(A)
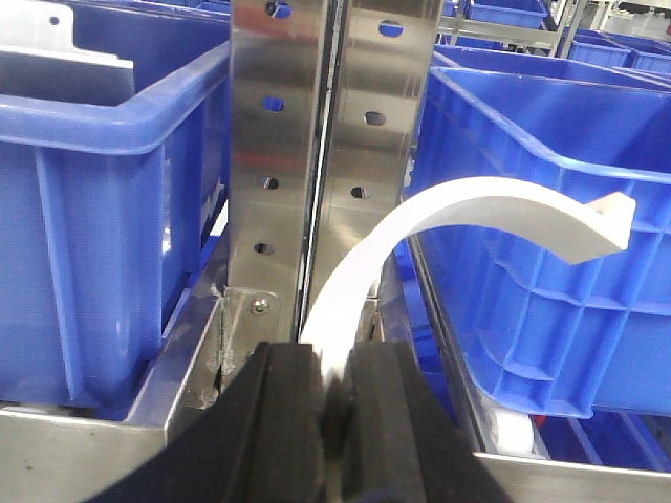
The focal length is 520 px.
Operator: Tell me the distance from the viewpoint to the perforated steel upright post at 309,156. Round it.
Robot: In this image, the depth of the perforated steel upright post at 309,156 is roughly 30cm.
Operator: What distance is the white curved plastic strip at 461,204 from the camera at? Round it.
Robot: The camera sees the white curved plastic strip at 461,204 at a depth of 16cm.
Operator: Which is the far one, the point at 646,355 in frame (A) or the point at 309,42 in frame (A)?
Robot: Given the point at 646,355 in frame (A) and the point at 309,42 in frame (A), the farther one from the lens is the point at 646,355 in frame (A).
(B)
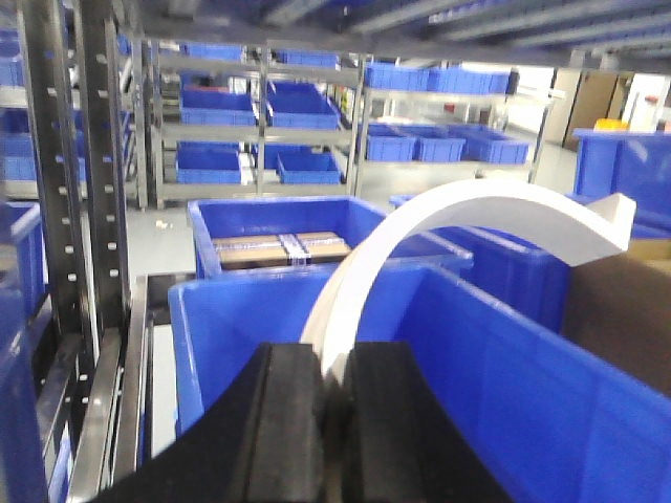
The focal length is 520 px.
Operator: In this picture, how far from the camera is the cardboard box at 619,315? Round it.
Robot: Measured from the camera, the cardboard box at 619,315 is 62cm away.
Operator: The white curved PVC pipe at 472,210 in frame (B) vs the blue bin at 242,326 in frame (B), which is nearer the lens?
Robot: Comparing the white curved PVC pipe at 472,210 in frame (B) and the blue bin at 242,326 in frame (B), the smaller distance from the camera belongs to the white curved PVC pipe.
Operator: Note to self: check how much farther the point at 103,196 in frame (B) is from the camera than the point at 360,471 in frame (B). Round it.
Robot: The point at 103,196 in frame (B) is more remote from the camera than the point at 360,471 in frame (B) by 74cm.
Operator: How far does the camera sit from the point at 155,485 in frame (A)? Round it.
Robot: The scene depth at the point at 155,485 in frame (A) is 7cm.
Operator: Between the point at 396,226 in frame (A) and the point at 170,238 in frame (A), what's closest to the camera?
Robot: For the point at 396,226 in frame (A) versus the point at 170,238 in frame (A), closer to the camera is the point at 396,226 in frame (A).
